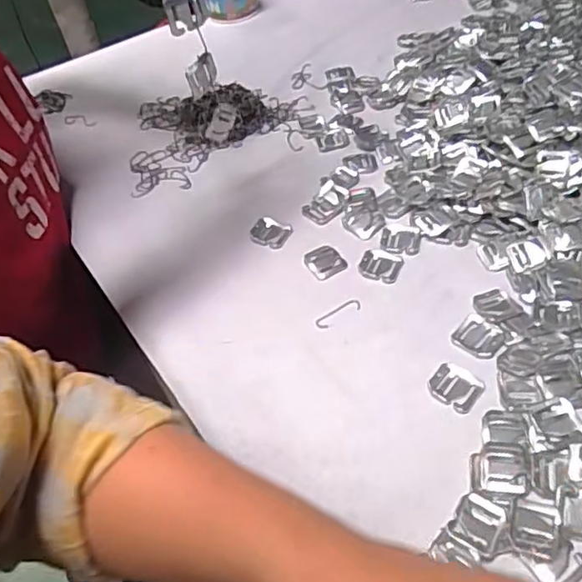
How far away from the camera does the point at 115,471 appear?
0.962 ft

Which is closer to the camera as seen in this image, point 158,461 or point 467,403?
point 158,461

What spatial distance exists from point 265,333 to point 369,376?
3.73 inches

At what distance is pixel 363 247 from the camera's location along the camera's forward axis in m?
0.560

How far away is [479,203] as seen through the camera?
0.554m

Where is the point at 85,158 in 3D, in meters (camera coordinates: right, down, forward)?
(-0.232, -0.151, 0.704)

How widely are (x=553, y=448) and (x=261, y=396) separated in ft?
0.689

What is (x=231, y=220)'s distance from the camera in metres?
0.613

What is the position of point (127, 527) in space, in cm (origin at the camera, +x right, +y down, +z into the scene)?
(-7.4, 10.8, 29.1)

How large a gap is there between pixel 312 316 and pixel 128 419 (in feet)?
0.761

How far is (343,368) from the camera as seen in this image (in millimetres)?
478

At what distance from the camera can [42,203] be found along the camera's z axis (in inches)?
22.36

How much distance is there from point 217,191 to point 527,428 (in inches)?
15.16

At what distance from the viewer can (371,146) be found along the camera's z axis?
65.5 cm

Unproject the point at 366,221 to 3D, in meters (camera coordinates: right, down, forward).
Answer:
(0.072, -0.067, 0.584)

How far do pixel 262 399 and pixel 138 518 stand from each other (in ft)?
0.635

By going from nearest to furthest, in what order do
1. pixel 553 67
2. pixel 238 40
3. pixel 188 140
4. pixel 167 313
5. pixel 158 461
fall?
pixel 158 461 < pixel 167 313 < pixel 553 67 < pixel 188 140 < pixel 238 40

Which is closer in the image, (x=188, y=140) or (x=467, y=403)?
(x=467, y=403)

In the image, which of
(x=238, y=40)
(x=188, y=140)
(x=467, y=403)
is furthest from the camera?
(x=238, y=40)

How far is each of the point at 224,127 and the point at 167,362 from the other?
0.228 m

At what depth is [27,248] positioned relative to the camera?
54.6cm

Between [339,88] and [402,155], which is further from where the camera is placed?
[339,88]

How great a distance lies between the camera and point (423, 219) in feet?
1.853
